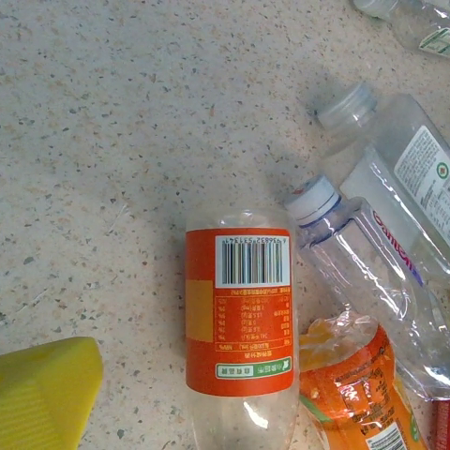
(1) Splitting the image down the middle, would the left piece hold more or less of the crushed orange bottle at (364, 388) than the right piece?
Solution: less
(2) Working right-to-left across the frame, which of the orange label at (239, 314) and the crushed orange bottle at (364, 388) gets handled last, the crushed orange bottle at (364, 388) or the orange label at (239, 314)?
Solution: the orange label
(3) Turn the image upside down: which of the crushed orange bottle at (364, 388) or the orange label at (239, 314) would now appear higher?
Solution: the crushed orange bottle
